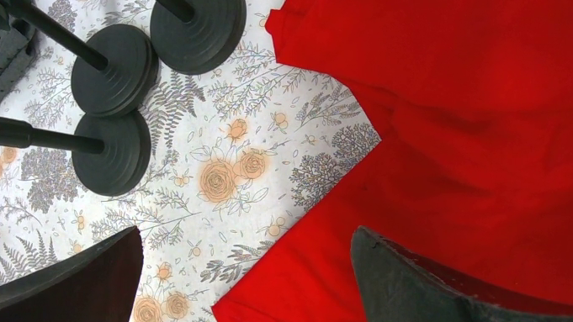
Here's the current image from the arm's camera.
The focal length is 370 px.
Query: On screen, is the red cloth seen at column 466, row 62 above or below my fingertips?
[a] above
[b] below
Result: a
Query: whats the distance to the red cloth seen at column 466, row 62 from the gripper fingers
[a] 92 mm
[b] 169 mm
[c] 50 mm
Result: b
